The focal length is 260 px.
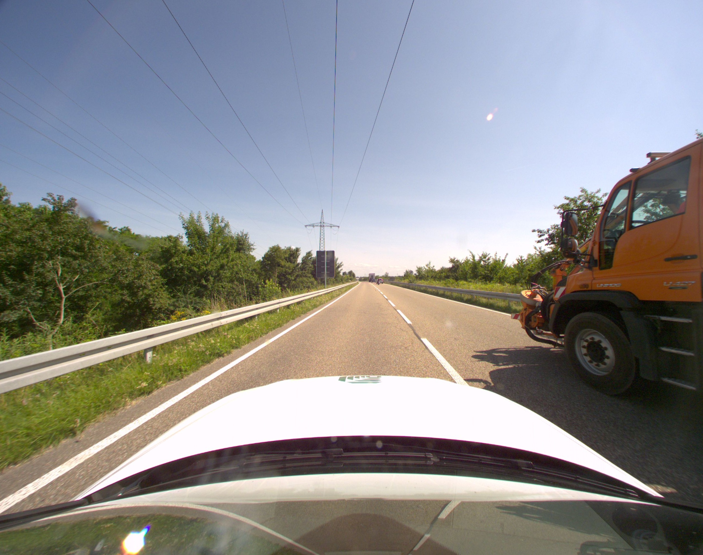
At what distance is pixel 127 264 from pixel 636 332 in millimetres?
14909

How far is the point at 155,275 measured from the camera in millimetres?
11864

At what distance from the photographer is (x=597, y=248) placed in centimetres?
357

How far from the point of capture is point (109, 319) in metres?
16.7

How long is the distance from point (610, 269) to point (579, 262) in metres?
0.55

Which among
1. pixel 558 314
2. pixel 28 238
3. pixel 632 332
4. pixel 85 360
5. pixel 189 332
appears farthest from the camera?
pixel 28 238

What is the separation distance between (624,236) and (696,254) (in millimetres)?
775

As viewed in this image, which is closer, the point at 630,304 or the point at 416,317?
the point at 630,304

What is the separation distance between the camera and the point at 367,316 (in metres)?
10.7

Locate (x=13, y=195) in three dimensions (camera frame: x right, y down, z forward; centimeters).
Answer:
(-1263, -294, 969)

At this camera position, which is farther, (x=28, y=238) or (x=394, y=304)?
(x=394, y=304)

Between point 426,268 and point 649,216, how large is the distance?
5405cm

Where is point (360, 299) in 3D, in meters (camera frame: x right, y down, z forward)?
(0.32, 1.73, 19.68)

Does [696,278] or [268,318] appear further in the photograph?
[268,318]

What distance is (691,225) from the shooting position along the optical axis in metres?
2.52

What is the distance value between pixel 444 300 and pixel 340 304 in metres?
6.89

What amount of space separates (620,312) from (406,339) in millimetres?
4077

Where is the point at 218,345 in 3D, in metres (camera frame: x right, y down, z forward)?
(-2.75, 1.36, 5.24)

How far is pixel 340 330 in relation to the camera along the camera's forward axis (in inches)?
309

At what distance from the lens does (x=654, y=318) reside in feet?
9.18

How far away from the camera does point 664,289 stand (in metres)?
2.72

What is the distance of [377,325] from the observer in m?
8.53

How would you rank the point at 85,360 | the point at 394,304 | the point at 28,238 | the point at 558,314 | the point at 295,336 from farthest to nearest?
the point at 394,304 > the point at 28,238 > the point at 295,336 > the point at 558,314 > the point at 85,360
